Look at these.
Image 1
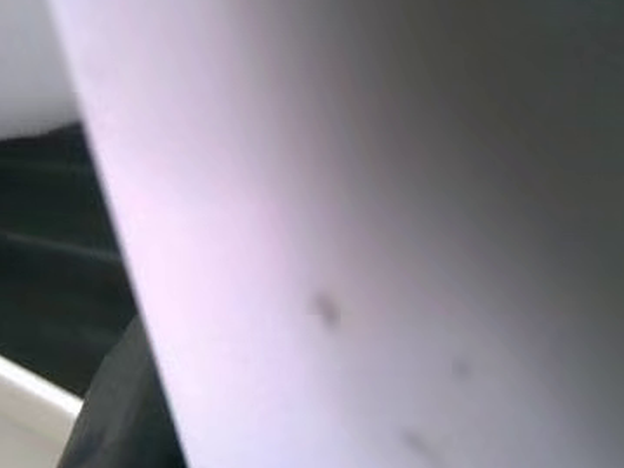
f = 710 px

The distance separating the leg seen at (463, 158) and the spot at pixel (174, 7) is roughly 2.1 cm.
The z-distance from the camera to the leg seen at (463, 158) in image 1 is 4.4 cm.
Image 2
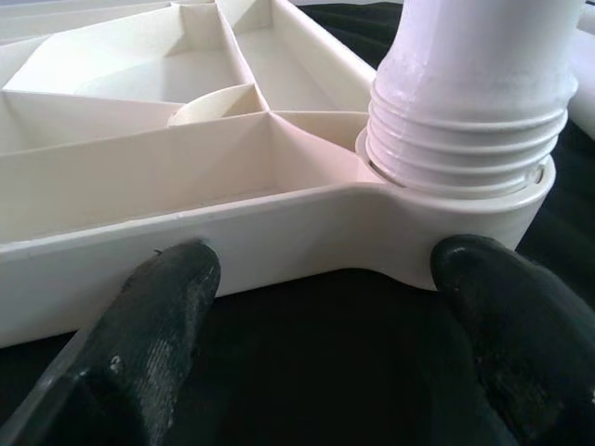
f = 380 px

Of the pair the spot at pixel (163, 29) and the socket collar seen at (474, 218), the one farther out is the spot at pixel (163, 29).
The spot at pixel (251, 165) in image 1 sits 4.8 cm from the camera.
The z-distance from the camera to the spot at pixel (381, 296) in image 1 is 5.0 cm.
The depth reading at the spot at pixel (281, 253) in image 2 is 10.3 cm.
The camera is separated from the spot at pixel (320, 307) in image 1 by 5.1 cm.
